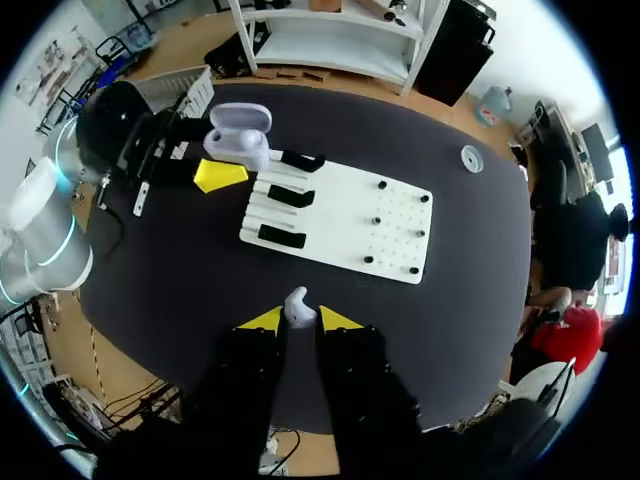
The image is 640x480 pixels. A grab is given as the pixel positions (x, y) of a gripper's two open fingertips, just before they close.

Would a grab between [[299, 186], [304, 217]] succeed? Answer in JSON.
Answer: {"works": true}

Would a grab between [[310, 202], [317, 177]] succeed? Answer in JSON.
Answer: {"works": false, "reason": "finger_hits_object"}

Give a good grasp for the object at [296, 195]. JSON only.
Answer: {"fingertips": [[288, 212], [295, 187]]}

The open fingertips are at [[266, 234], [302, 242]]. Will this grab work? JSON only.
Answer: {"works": false, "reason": "too_narrow"}

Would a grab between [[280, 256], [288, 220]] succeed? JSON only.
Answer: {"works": true}

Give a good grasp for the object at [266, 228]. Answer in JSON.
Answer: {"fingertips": [[279, 251], [286, 224]]}

